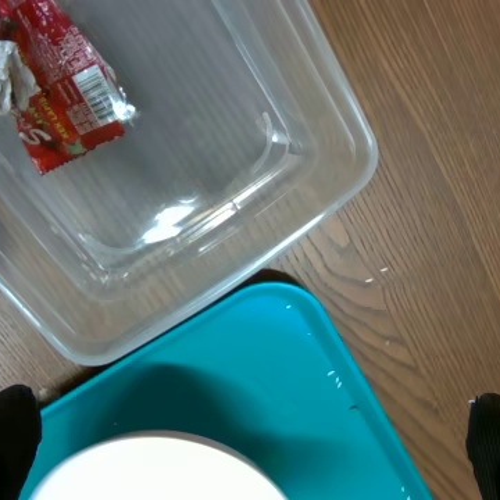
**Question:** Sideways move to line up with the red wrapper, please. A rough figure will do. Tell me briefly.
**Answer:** Just about 10 cm to the left.

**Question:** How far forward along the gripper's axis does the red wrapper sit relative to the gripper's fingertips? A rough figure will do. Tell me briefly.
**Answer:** Roughly 20 cm ahead of the tips.

